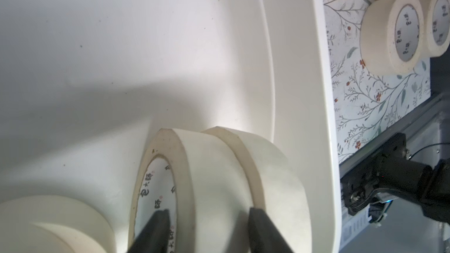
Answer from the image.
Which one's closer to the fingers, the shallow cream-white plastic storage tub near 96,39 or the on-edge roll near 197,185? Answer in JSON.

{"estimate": "on-edge roll"}

